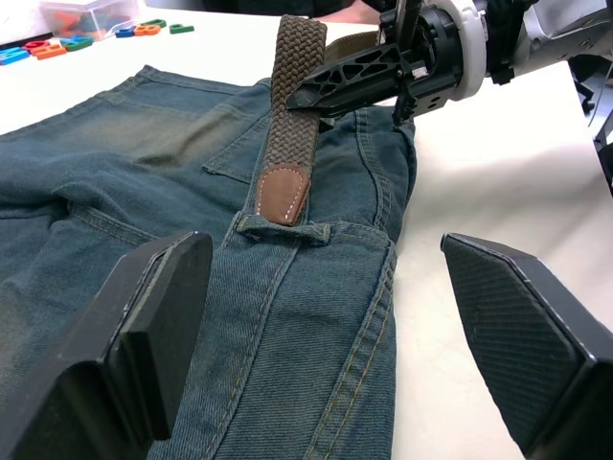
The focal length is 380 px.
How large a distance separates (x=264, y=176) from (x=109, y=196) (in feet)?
0.347

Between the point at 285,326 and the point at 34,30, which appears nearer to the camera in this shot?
the point at 285,326

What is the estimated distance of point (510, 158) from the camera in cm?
28.5

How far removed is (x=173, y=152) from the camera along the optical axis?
296 mm

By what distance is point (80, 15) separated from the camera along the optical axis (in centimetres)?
61.3

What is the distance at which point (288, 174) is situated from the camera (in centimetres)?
23.9

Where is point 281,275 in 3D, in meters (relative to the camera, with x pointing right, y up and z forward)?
(-0.011, -0.023, 0.192)

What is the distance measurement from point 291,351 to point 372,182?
0.437 ft

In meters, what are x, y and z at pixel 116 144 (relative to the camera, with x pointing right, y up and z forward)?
(-0.156, 0.071, 0.311)

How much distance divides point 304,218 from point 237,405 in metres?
0.115

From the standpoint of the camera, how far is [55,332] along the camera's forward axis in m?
0.180

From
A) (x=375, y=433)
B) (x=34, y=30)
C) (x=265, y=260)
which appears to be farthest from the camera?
(x=34, y=30)

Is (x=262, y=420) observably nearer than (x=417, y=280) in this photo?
Yes

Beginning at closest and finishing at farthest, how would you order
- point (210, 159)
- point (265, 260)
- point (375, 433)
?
point (375, 433) < point (265, 260) < point (210, 159)

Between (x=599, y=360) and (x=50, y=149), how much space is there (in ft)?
1.217

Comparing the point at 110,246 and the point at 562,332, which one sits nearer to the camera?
the point at 562,332

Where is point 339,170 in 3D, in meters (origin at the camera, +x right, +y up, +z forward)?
(0.025, 0.042, 0.263)

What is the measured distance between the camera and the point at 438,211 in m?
0.244

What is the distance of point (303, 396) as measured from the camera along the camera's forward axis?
0.505 feet

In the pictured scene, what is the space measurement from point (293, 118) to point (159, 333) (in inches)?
8.33

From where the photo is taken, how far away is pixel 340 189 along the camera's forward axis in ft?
0.813

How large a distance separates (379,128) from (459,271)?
23.2 cm

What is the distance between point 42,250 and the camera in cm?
21.9
